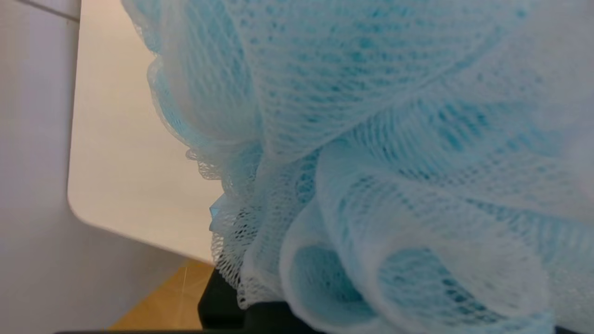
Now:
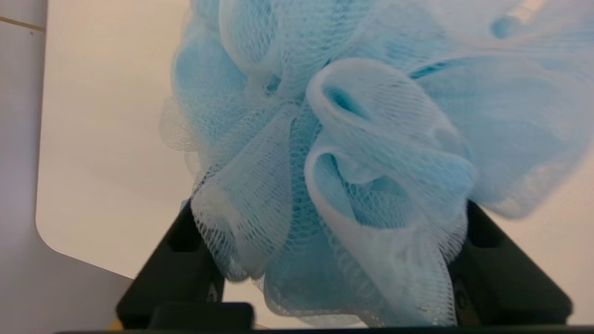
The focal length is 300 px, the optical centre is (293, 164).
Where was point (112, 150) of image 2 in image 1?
[136, 125]
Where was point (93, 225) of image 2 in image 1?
[119, 197]
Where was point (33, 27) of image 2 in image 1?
[69, 17]
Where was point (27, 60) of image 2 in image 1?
[62, 47]
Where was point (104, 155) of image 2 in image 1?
[128, 130]
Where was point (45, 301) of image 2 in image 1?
[73, 274]
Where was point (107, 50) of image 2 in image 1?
[132, 34]
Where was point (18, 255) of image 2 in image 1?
[52, 226]
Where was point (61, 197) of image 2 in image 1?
[89, 172]
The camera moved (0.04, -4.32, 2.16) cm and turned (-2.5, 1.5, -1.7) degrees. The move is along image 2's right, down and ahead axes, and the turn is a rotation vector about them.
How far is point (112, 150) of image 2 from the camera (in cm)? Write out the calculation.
Match in image 1: (136, 125)
Lens distortion: small
Without the rotation = (136, 125) rotated by (2.5, -1.5, 1.7) degrees = (126, 106)
Shift in y = 106 - 150 = -44 px
Pixels from centre = 106 - 164 = -58 px
Depth = (focal length · move down - pixels from centre · move ahead) / shift = (300 · (-4.32) - (-58) · 2.16) / (-44) = (-1296 - (-125.28)) / (-44) = -1170.72 / (-44) = 26.6 cm
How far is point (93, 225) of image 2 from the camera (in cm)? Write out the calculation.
Match in image 1: (119, 197)
Lens distortion: small
Without the rotation = (119, 197) rotated by (2.5, -1.5, 1.7) degrees = (108, 179)
Shift in y = 179 - 225 = -46 px
Pixels from centre = 179 - 164 = 15 px
Depth = (focal length · move down - pixels from centre · move ahead) / shift = (300 · (-4.32) - 15 · 2.16) / (-46) = (-1296 - 32.4) / (-46) = -1328.4 / (-46) = 28.9 cm
